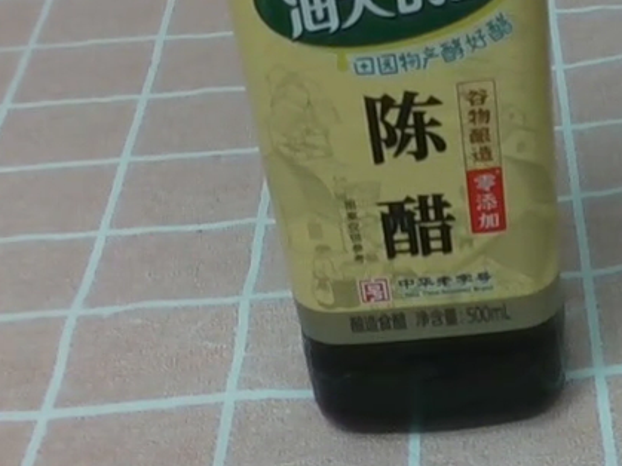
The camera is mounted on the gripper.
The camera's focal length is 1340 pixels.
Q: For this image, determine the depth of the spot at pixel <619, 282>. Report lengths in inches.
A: About 14.2 in from the camera.
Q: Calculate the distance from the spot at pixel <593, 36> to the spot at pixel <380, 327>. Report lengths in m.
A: It's about 0.220 m.
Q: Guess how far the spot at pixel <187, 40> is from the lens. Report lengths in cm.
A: Depth: 52.0 cm.
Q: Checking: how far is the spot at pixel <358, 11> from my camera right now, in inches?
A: The camera is 10.0 in from the spot at pixel <358, 11>.
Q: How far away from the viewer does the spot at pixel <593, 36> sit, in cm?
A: Close to 48.0 cm.
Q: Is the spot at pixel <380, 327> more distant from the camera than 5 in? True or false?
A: True
